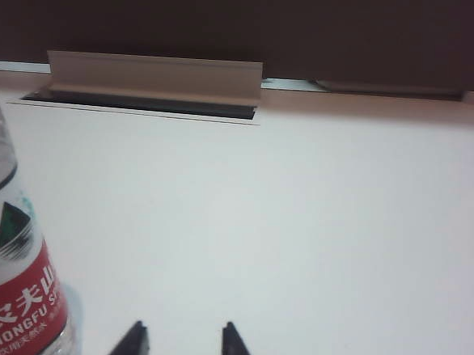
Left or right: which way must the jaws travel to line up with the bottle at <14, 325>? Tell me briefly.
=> Left, that's it.
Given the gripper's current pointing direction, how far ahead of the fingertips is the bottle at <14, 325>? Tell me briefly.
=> Around 4.7 centimetres to go.
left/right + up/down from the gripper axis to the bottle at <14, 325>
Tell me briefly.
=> Move the gripper 8.5 centimetres left and 5.6 centimetres down.
